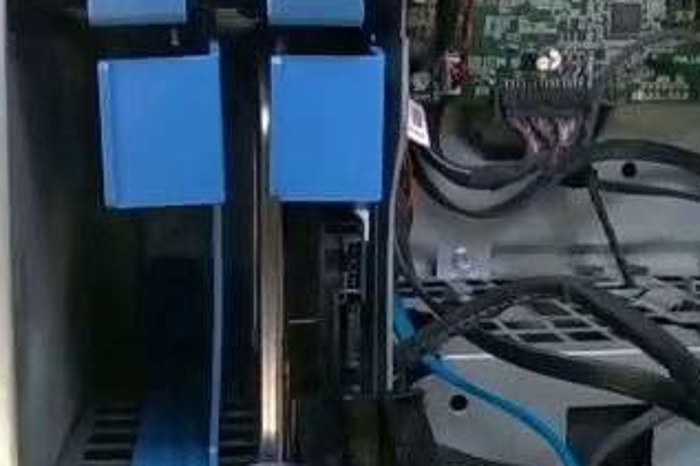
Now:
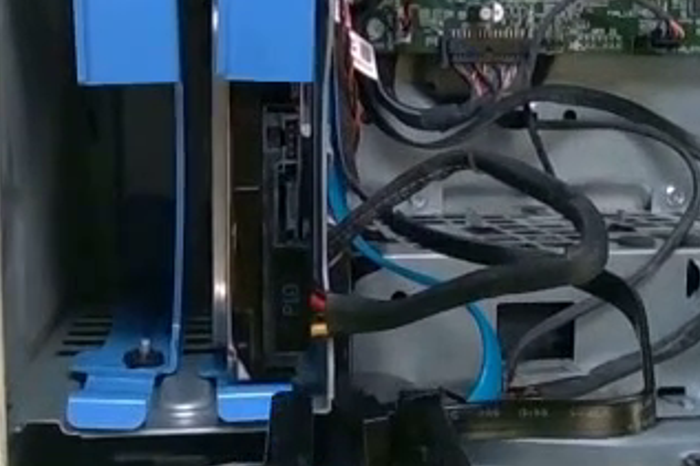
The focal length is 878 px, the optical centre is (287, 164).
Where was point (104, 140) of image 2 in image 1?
hidden
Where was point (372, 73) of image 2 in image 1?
[423, 139]
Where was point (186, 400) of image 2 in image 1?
out of view
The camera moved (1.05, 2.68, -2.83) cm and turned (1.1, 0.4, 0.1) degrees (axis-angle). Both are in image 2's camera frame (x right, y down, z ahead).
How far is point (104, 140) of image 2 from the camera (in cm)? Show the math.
Same point in image 1: hidden, so can't triangulate
Depth ≈ 32.5 cm
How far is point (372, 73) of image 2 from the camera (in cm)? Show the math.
Same point in image 1: (423, 139)
Lens distortion: small
Corrected for the turn = (423, 139) rotated by (-1.1, -0.4, -0.1) degrees = (417, 156)
Disparity in y = 156 - 73 = 83 px
Pixels from centre = 156 - 164 = -8 px
Depth = (focal length × move down - pixels from centre × move ahead) / disparity = (878 × 2.68 - (-8) × (-2.83)) / 83 = (2353.04 - 22.64) / 83 = 2330.4 / 83 = 28.1 cm
